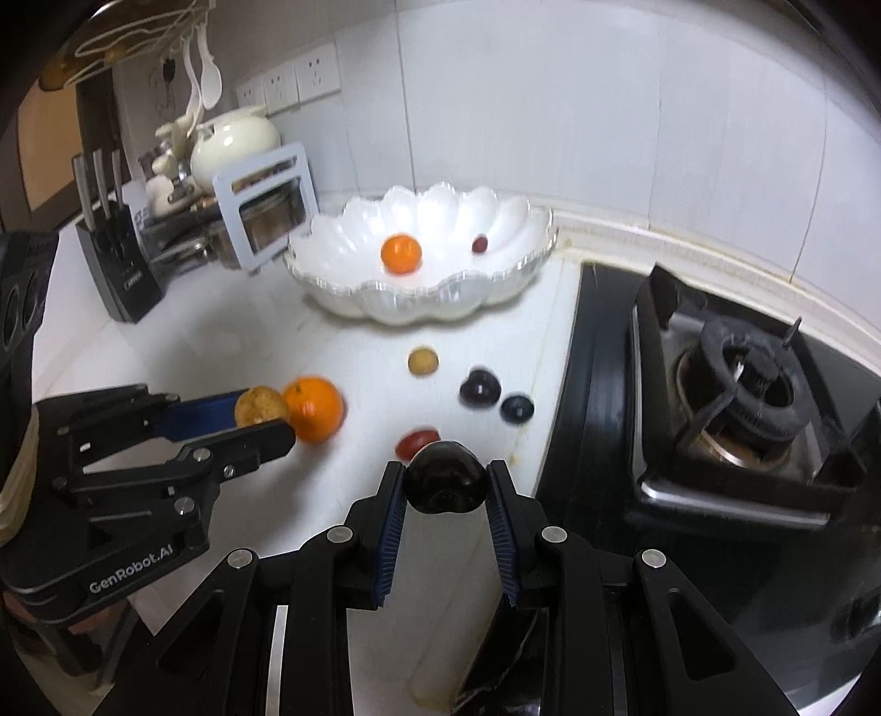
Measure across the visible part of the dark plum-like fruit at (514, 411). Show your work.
Actual size ≈ 2.2 cm
Edge pixels: (505, 421), (528, 397)
Size in the image = √((528 − 505)² + (421 − 397)²) = 33 px
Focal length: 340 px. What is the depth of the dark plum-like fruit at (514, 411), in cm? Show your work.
Depth = focal length × actual size ÷ size in the image = 340 × 2.2 ÷ 33 = 22.7 cm
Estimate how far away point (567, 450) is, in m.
0.20
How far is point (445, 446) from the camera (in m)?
0.12
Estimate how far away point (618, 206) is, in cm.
36.1
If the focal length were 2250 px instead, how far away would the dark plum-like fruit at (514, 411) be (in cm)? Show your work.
Depth = focal length × actual size ÷ size in the image = 2250 × 2.2 ÷ 33 = 150.0 cm
